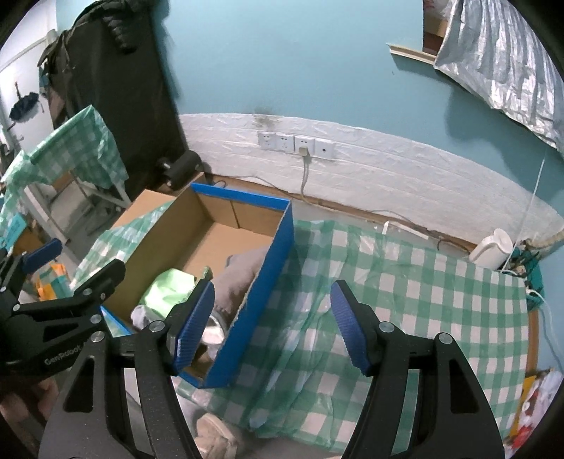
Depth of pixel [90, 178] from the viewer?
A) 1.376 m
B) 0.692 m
B

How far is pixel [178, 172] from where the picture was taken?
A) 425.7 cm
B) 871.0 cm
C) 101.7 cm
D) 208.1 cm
C

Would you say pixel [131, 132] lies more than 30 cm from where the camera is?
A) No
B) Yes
B

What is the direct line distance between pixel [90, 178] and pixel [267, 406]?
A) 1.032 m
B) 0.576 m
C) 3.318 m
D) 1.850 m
A

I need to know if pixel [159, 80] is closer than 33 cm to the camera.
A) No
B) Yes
A

